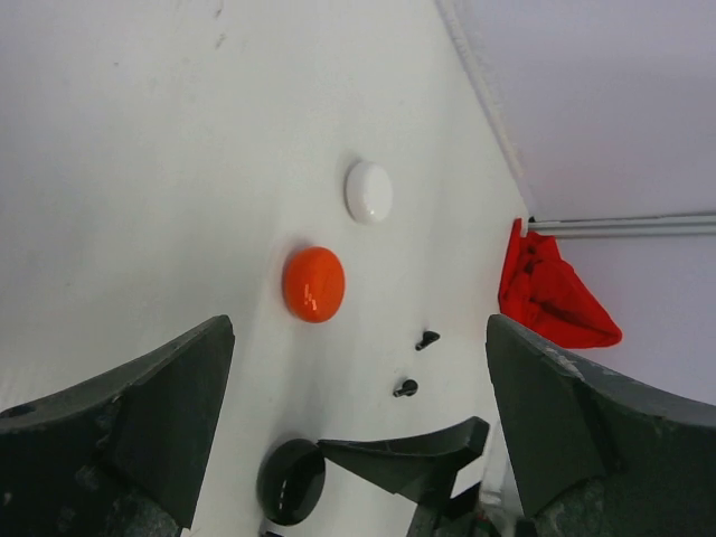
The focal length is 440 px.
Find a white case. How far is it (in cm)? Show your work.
Pixel: (368, 190)
Endpoints: (369, 162), (369, 224)
Apparent span = 224 - 162 = 62 px
Physical span ~ 4.6 cm
Depth = focal length * physical span / apparent span = 440 * 4.6 / 62 = 32.6 cm
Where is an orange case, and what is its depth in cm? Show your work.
Pixel: (314, 283)
Endpoints: (313, 246), (313, 322)
Apparent span = 322 - 246 = 76 px
Physical span ~ 4.7 cm
Depth = focal length * physical span / apparent span = 440 * 4.7 / 76 = 27.2 cm
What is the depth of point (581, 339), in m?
0.722
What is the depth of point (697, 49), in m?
0.475
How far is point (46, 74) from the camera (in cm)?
15.9
